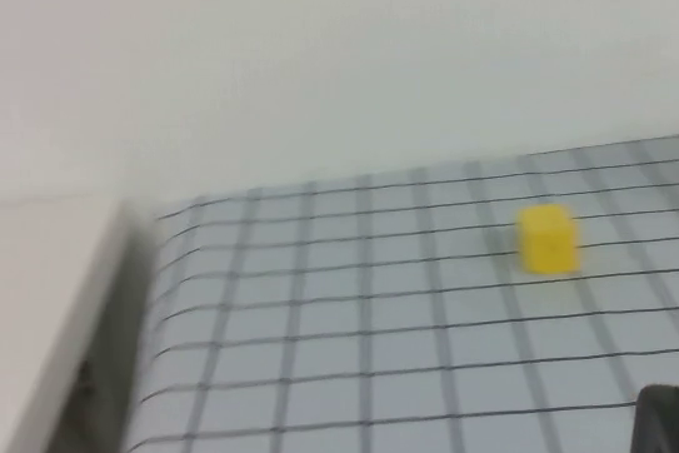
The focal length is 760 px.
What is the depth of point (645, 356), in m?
0.438
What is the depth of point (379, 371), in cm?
45.0
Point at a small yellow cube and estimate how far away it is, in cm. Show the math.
Position in the image: (545, 227)
Opposite edges: (545, 205), (549, 273)
Apparent size = √((549 − 545)² + (273 − 205)²) = 68 px
Physical size ≈ 4.7 cm
Distance from the camera = focal length × physical size / apparent size = 760 × 4.7 / 68 = 52.5 cm
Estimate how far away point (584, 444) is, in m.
0.384
